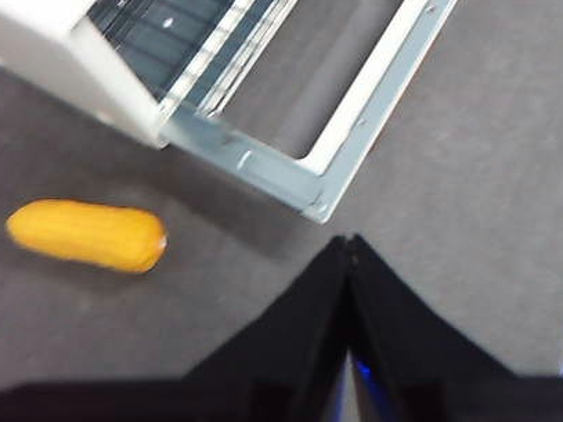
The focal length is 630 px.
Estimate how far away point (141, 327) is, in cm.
49.4
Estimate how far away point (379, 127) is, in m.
0.495
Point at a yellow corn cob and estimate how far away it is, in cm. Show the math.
Pixel: (119, 238)
Edge pixels: (9, 219), (164, 245)
Size in pixels = sqrt((164 - 9)^2 + (245 - 219)^2) = 157 px
Real size ≈ 13.1 cm
Distance = focal length * real size / size in pixels = 630 * 13.1 / 157 = 52.6 cm
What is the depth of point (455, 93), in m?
0.553
